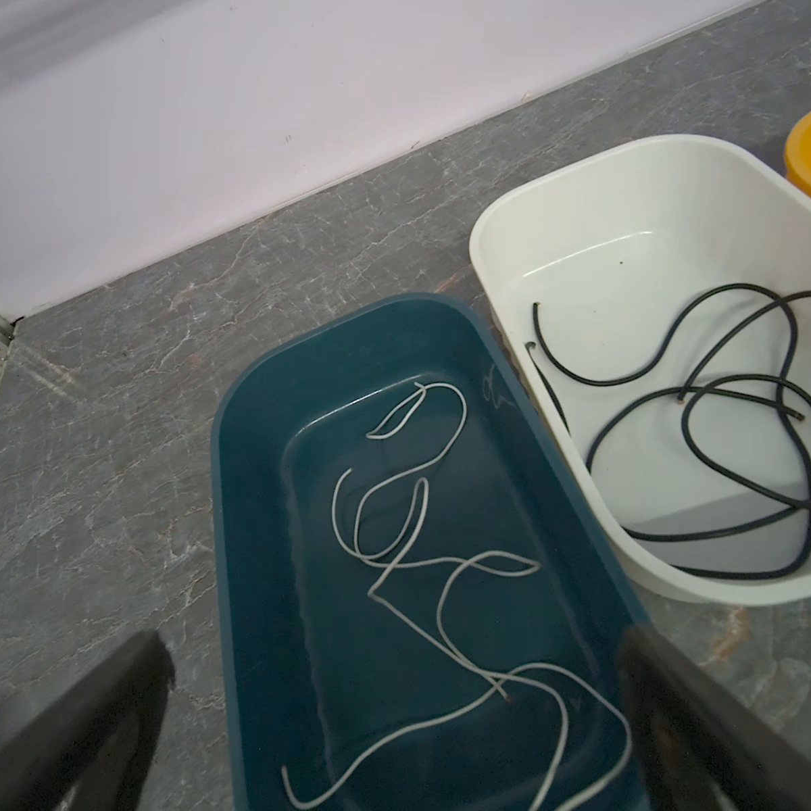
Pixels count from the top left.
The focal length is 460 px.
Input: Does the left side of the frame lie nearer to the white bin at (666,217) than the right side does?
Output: No
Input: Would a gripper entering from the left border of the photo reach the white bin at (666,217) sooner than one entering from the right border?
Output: No
